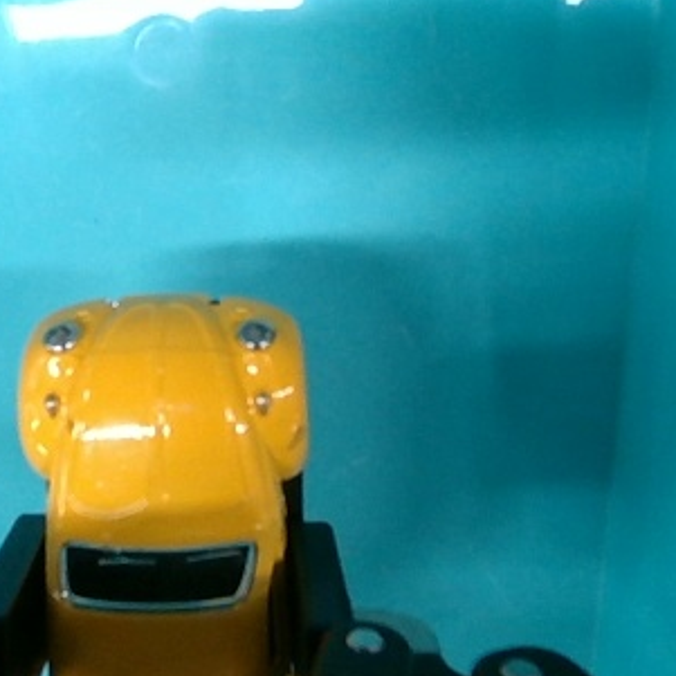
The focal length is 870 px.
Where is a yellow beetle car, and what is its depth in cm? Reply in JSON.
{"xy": [162, 400], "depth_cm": 13.5}
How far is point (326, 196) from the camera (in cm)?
20.7
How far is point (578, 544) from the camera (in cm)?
22.3
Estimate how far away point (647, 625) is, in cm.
20.2
